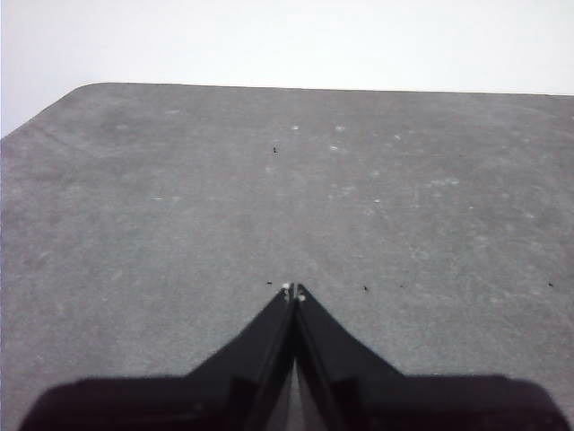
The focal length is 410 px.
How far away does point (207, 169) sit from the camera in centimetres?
46.5

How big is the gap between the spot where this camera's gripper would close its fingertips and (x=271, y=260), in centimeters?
20.3

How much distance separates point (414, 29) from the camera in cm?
69.4

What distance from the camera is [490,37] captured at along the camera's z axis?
2.320 ft

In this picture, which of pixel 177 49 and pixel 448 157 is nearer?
pixel 448 157

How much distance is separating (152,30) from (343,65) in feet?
1.071

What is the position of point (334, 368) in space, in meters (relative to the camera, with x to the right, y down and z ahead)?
(0.008, 0.030, 0.081)

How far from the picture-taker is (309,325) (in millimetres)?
101

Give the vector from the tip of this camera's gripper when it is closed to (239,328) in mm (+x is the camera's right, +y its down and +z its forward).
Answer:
(-36, 48, 140)

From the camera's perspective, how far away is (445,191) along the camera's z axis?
0.444 m

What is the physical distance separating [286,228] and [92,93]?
502 millimetres

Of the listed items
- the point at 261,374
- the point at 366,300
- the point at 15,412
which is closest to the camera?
the point at 261,374

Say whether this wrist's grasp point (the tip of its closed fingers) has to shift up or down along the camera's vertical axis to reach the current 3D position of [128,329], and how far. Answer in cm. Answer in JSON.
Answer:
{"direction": "down", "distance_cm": 4.8}

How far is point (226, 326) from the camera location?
27.4 cm

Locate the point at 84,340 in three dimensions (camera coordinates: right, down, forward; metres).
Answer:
(-0.133, 0.079, 0.261)

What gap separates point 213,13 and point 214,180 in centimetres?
37.1

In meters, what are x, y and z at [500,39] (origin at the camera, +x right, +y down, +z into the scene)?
(0.359, -0.307, 0.710)

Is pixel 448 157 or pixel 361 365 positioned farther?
pixel 448 157

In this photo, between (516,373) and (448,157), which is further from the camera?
(448,157)

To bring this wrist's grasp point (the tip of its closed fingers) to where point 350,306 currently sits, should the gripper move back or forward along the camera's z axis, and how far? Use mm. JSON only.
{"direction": "forward", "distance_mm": 162}

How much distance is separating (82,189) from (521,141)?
0.561m

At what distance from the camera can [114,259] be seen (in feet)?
1.078

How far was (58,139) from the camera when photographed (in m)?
0.518

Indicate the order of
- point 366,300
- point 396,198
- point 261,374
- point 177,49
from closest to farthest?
1. point 261,374
2. point 366,300
3. point 396,198
4. point 177,49

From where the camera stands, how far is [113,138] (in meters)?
0.526

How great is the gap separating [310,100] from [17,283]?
52.6cm

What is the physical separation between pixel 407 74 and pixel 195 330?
0.632 meters
